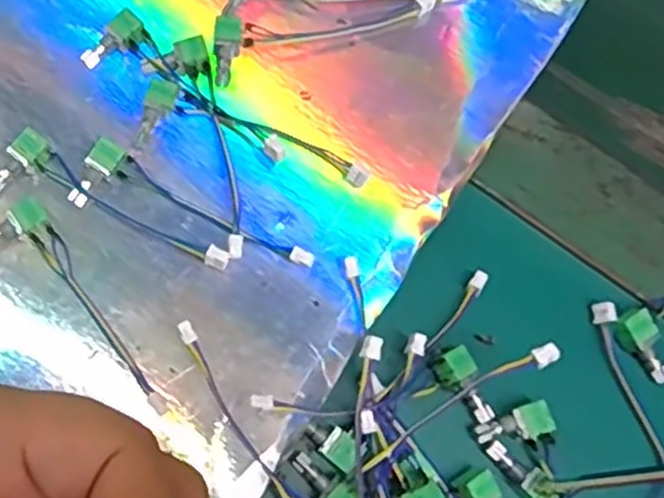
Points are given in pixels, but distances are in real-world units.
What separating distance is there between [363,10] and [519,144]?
0.085m

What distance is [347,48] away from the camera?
0.315 meters

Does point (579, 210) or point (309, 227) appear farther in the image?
point (579, 210)

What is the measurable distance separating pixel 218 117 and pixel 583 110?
0.549ft

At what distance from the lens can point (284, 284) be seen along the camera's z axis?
0.907ft

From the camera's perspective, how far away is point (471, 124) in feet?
1.014

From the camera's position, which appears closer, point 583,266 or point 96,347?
point 96,347

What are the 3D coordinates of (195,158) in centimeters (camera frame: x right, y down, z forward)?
(-5.5, -3.6, 29.0)

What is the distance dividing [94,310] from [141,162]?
6.0 cm

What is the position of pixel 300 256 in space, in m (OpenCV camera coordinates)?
(-0.012, 0.003, 0.273)

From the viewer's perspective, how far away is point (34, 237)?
0.869ft

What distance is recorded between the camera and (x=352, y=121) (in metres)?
0.304

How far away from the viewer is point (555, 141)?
0.330 meters

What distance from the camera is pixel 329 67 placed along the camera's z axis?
311 millimetres

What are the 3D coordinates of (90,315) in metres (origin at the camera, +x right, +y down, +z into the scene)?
(-0.088, 0.024, 0.264)

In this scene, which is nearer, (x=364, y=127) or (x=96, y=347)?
(x=96, y=347)

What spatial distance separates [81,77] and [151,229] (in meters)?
0.072

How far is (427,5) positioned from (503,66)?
0.040 metres

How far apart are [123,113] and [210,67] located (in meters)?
0.040

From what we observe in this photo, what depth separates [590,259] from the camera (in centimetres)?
31.4

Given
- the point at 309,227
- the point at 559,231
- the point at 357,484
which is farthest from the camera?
the point at 559,231

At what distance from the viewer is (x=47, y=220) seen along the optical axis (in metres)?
0.267

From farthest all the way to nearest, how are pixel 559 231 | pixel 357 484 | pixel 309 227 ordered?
pixel 559 231, pixel 309 227, pixel 357 484
